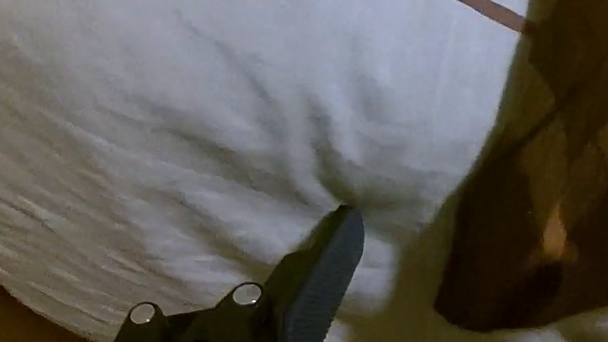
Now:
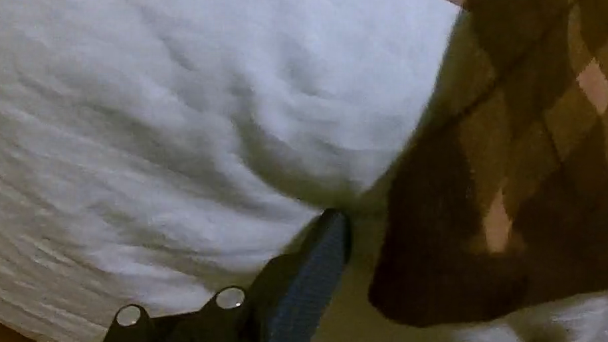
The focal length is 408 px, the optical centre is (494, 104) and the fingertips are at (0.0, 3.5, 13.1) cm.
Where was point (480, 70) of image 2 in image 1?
[540, 96]
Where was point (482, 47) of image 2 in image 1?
[541, 75]
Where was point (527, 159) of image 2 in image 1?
[582, 178]
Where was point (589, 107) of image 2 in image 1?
out of view
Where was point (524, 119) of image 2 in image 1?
[580, 142]
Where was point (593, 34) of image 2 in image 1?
out of view
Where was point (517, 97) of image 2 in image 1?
[573, 121]
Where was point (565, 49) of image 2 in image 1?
out of view
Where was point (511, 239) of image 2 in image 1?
[565, 251]
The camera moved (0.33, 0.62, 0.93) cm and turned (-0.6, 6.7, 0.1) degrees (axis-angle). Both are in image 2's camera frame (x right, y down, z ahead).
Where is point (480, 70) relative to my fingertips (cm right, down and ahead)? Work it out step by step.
In image 1: (540, 96)
Lens distortion: small
Corrected for the turn = (540, 96) rotated by (0.6, -6.7, -0.1) degrees = (492, 92)
Disparity in y = 92 − 70 = 22 px
Pixels from centre = 92 − 104 = -12 px
Depth = (focal length × move down − pixels from centre × move ahead) ÷ disparity = (408 × 0.62 − (-12) × 0.93) ÷ 22 = (252.96 − (-11.16)) ÷ 22 = 264.12 ÷ 22 = 12.0 cm
Right of the camera = (x − centre x) × depth ÷ focal length = (480 − 494) × 12.0 ÷ 408 = -0.4 cm
Down from the camera = (y − centre y) × depth ÷ focal length = (70 − 104) × 12.0 ÷ 408 = -1.0 cm
Offset = (right, down, depth) − fingertips = (-0.4, -1.0, 12.0) − (0.0, 3.5, 13.1) = (-0.4, -4.5, -1.1) cm
If I closed now, would that point be between the fingertips? no
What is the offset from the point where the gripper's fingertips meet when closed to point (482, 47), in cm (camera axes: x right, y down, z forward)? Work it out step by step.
In image 1: (541, 75)
Lens distortion: small
Corrected for the turn = (541, 75) rotated by (0.6, -6.7, -0.1) degrees = (493, 71)
Disparity in y = 71 − 47 = 24 px
Pixels from centre = 71 − 104 = -33 px
Depth = (focal length × move down − pixels from centre × move ahead) ÷ disparity = (408 × 0.62 − (-33) × 0.93) ÷ 24 = (252.96 − (-30.69)) ÷ 24 = 283.65 ÷ 24 = 11.8 cm
Right of the camera = (x − centre x) × depth ÷ focal length = (482 − 494) × 11.8 ÷ 408 = -0.3 cm
Down from the camera = (y − centre y) × depth ÷ focal length = (47 − 104) × 11.8 ÷ 408 = -1.6 cm
Offset = (right, down, depth) − fingertips = (-0.3, -1.6, 11.8) − (0.0, 3.5, 13.1) = (-0.3, -5.1, -1.3) cm
If I closed now, would that point be between the fingertips? no
